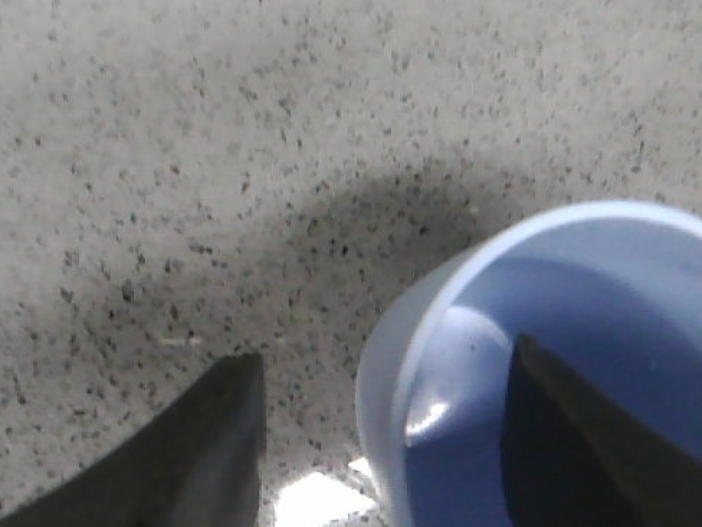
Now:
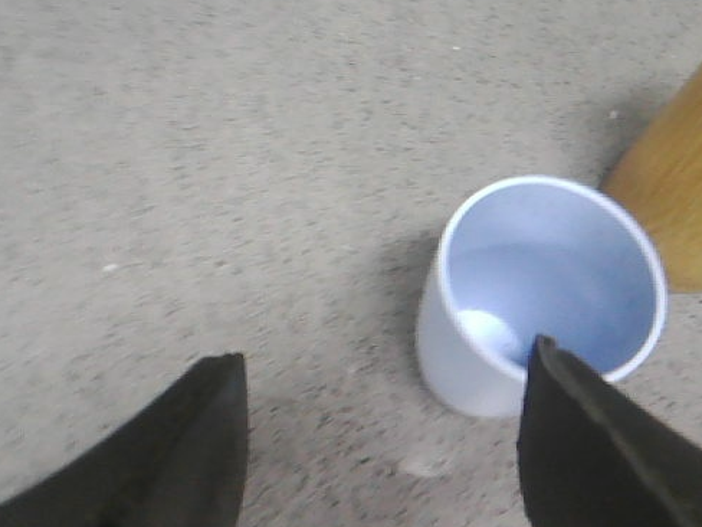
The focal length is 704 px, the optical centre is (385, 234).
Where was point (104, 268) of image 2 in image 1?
out of view
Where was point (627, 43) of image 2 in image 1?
out of view
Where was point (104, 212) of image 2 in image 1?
out of view
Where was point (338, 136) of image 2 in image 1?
out of view
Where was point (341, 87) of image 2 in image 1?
out of view
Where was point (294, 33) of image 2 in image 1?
out of view
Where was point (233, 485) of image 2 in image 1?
on the gripper
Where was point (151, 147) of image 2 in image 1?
out of view
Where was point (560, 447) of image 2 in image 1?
on the gripper
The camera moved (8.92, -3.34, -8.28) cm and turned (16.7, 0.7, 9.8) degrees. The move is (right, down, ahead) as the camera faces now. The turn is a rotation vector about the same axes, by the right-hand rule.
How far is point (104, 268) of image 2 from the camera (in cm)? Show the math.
Match in image 1: out of view, so can't triangulate
Depth by eye ≈ 32.3 cm
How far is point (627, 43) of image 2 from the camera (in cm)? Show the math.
Match in image 1: out of view, so can't triangulate
Depth by eye ≈ 43.4 cm
